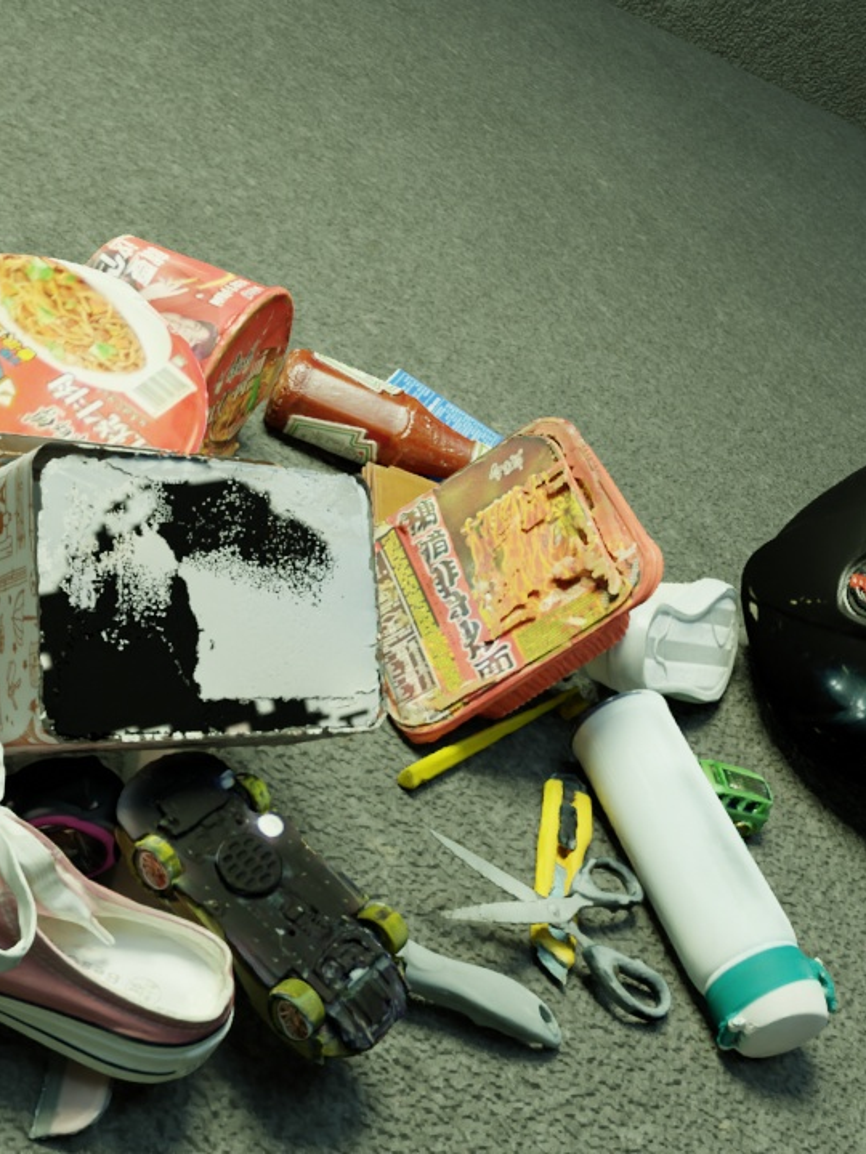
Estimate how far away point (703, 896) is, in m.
0.83
